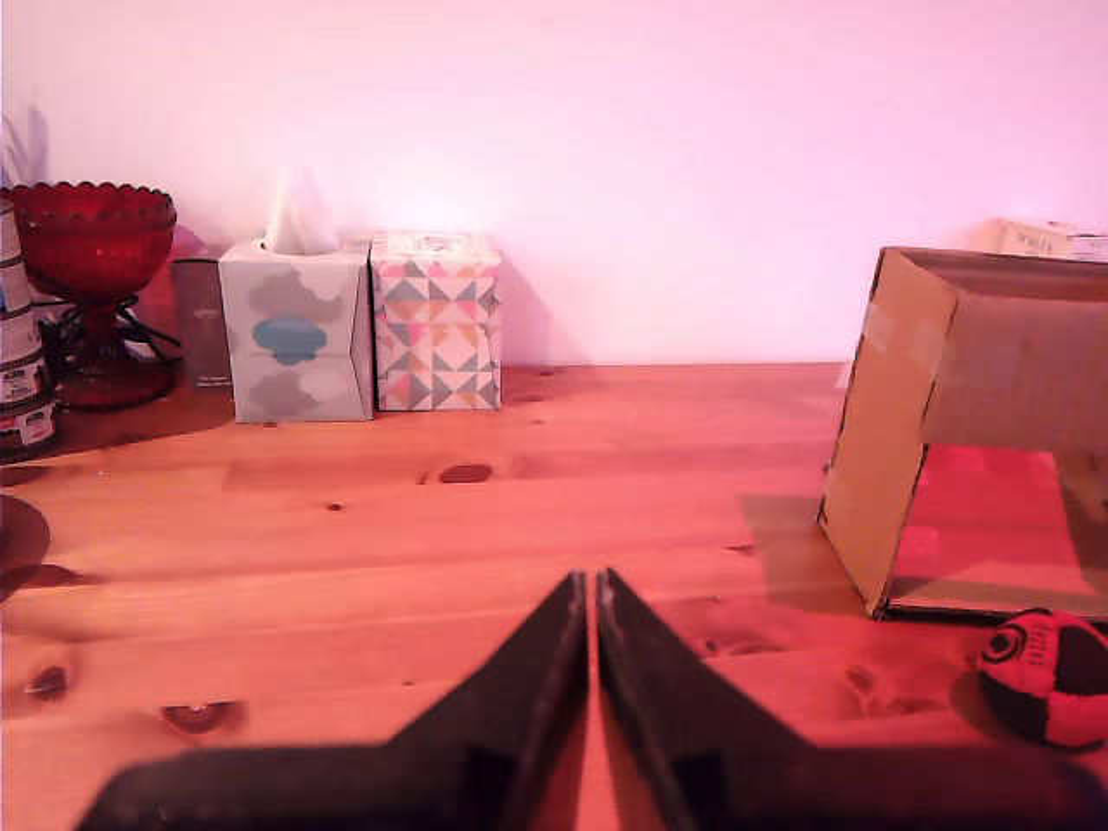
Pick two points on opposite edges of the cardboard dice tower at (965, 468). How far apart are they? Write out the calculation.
True size ≈ 19.4 cm
Endpoints: (962, 612), (970, 255)
Size in the image = √((970 - 962)² + (612 - 255)²) = 357 px
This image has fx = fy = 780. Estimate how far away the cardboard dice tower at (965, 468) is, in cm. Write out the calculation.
Depth = focal length · true size / size in the image = 780 · 19.4 / 357 = 42.4 cm
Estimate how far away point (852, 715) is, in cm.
36.5
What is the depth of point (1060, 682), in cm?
33.8
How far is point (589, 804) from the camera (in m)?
0.318
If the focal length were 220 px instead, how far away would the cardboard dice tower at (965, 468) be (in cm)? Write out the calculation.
Depth = focal length · true size / size in the image = 220 · 19.4 / 357 = 12.0 cm
